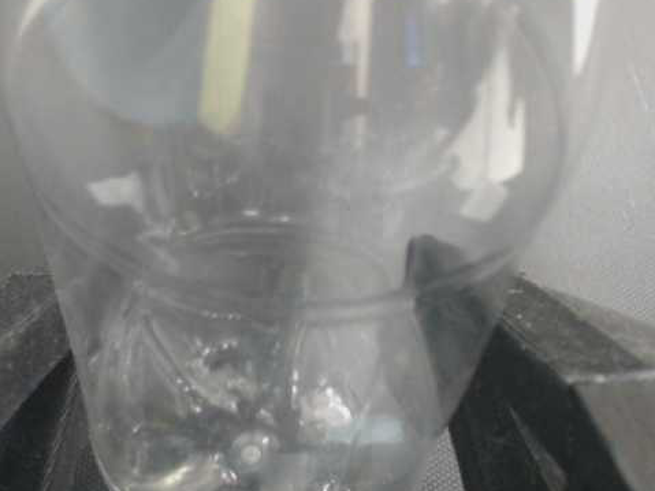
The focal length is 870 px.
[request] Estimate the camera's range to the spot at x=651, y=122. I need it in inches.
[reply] approximately 6.8 inches
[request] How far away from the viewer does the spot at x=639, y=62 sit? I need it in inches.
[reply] approximately 7.2 inches
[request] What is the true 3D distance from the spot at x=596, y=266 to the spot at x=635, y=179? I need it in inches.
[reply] approximately 0.9 inches
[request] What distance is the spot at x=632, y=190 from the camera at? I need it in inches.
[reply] approximately 6.5 inches
